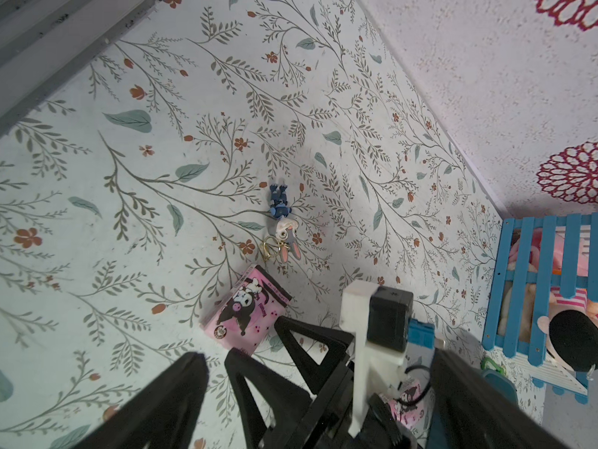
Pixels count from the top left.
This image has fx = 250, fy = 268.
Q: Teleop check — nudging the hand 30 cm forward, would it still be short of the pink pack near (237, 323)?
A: No.
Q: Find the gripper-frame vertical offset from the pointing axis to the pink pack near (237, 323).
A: It's 9.8 cm down in the gripper's frame.
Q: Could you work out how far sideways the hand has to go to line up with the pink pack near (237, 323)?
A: Around 8.3 cm left.
